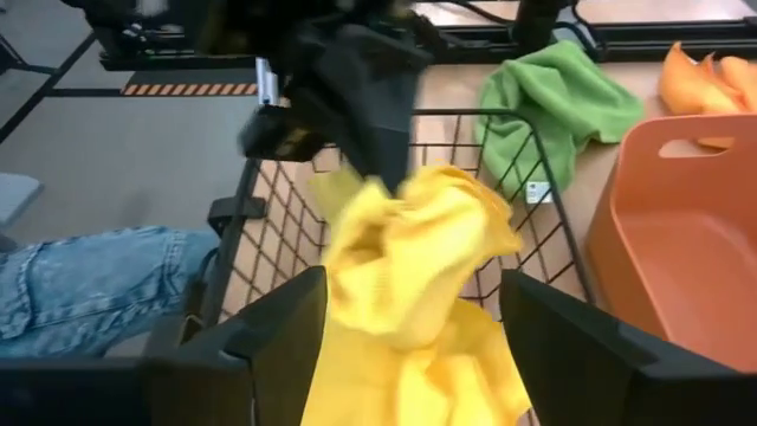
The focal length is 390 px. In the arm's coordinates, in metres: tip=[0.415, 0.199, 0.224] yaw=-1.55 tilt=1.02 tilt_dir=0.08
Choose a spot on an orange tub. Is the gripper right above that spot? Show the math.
Orange tub: pixel (671, 241)
Going straight down, the gripper lands at: (424, 424)
Error right in the picture ≈ 0.248 m
Error up in the picture ≈ 0.153 m
Picture right, in the arm's axes = (cos(yaw), sin(yaw)) = (cos(-1.55), sin(-1.55)) = (0.021, -1.000)
Picture up, in the arm's axes = (-sin(yaw), cos(yaw)) = (1.000, 0.021)
Move = error right × picture right + error up × picture up = 0.248 × (0.021, -1.000) + 0.153 × (1.000, 0.021) = (0.158, -0.245) m
Target = tip + move = (0.415, 0.199) + (0.158, -0.245) = (0.573, -0.046) m
Distance to move = √(0.158² + (-0.245)²) = 0.292 m
Lined up (within 0.02 m)? 0.292 ≥ 0.02, so no
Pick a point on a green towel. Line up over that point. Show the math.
Green towel: pixel (550, 84)
Going straight down, the gripper lands at: (424, 424)
Error right in the picture ≈ 0.175 m
Error up in the picture ≈ 0.350 m
Picture right, in the arm's axes = (cos(yaw), sin(yaw)) = (cos(-1.55), sin(-1.55)) = (0.021, -1.000)
Picture up, in the arm's axes = (-sin(yaw), cos(yaw)) = (1.000, 0.021)
Move = error right × picture right + error up × picture up = 0.175 × (0.021, -1.000) + 0.350 × (1.000, 0.021) = (0.354, -0.168) m
Target = tip + move = (0.415, 0.199) + (0.354, -0.168) = (0.769, 0.031) m
Distance to move = √(0.354² + (-0.168)²) = 0.392 m
Lined up before moving (within 0.02 m)? 0.392 ≥ 0.02, so no
